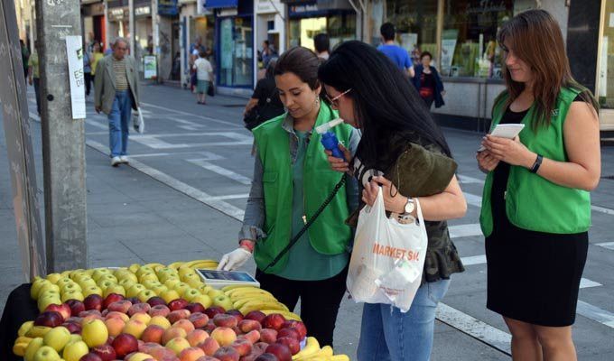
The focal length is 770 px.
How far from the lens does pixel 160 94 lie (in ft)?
92.0

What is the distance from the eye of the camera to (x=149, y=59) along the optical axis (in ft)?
108

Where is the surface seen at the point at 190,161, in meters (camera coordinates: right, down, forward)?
(-1.82, -0.29, 11.98)

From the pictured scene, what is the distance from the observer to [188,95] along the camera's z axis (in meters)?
27.9

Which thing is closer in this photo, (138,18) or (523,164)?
(523,164)

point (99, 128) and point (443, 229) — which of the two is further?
point (99, 128)

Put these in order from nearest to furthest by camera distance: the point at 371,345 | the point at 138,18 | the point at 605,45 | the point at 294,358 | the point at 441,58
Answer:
1. the point at 294,358
2. the point at 371,345
3. the point at 605,45
4. the point at 441,58
5. the point at 138,18

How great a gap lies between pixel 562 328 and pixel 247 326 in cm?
134

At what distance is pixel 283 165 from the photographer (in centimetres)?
331

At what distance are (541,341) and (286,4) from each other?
2298 cm

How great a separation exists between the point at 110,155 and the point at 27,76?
13033mm

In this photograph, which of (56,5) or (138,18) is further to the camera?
(138,18)

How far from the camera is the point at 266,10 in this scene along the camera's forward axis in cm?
2636

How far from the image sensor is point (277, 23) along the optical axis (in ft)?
85.5

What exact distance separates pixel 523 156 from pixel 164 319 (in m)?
1.50

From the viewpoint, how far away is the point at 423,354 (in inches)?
114

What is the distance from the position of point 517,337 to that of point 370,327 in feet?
2.32

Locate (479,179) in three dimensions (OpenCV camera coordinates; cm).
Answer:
(238, -2, 1062)

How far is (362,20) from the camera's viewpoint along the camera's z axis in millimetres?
21188

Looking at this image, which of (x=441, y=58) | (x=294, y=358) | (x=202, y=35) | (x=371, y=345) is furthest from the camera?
(x=202, y=35)

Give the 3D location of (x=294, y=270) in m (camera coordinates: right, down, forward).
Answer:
(-0.05, 0.39, 3.34)

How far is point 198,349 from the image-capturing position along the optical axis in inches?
97.6

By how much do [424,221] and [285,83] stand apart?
2.76 feet
